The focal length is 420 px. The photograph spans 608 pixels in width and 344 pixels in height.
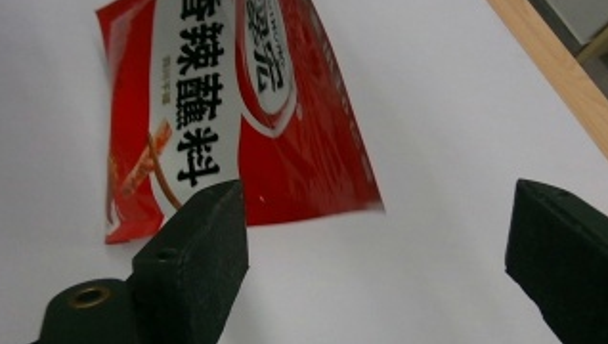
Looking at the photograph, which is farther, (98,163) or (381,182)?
(381,182)

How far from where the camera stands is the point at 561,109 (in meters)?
0.370

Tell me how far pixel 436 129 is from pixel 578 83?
0.699ft

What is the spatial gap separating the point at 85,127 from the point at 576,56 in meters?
1.523

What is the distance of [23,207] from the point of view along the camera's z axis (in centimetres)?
25.6

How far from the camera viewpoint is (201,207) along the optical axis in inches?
3.37

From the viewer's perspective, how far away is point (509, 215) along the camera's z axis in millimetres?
310

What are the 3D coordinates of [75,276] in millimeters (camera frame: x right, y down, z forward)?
(-127, 59, 243)

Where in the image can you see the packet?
(226, 94)

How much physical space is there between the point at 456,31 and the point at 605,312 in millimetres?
376

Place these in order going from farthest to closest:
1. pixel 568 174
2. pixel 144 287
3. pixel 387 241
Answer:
pixel 568 174, pixel 387 241, pixel 144 287

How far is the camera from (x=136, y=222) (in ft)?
0.757

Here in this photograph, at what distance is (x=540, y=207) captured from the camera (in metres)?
0.084

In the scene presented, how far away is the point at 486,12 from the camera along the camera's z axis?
0.413 meters

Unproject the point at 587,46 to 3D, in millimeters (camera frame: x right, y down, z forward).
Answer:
(925, -410, 1271)

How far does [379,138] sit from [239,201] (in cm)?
23.8

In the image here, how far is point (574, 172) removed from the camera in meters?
0.339

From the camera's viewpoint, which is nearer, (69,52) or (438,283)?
(438,283)
